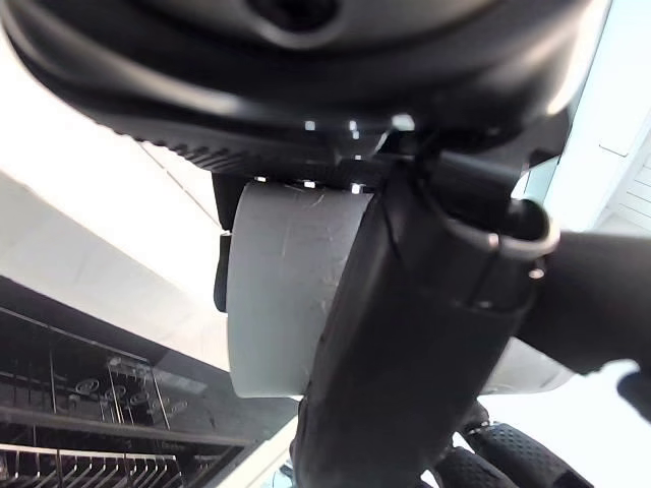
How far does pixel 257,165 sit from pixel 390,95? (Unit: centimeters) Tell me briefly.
Estimated: 3.6 cm.
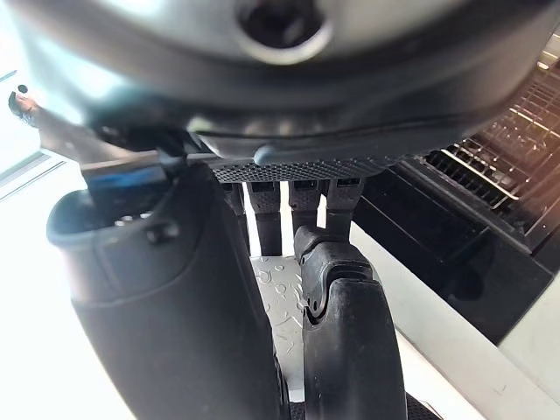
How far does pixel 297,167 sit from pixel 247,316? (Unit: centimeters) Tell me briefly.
Estimated: 4.4 cm.
